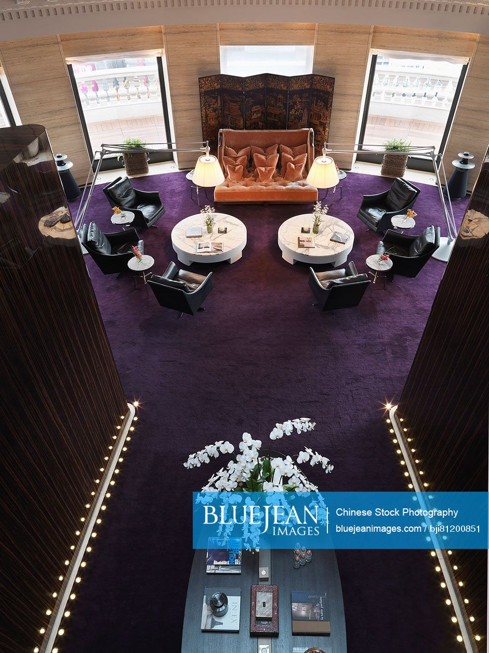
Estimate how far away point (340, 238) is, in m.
8.266
